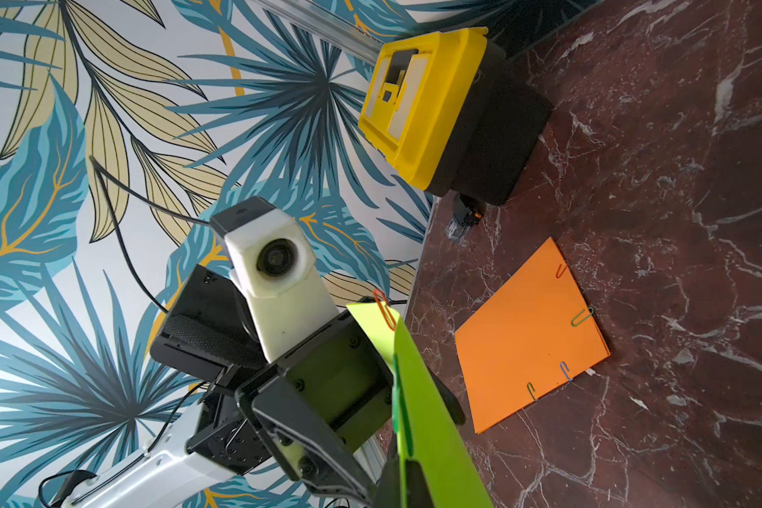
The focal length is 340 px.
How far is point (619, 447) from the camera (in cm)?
29.2
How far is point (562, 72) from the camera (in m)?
0.447
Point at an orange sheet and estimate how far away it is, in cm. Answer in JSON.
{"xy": [522, 348], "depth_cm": 40.8}
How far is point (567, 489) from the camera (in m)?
0.325
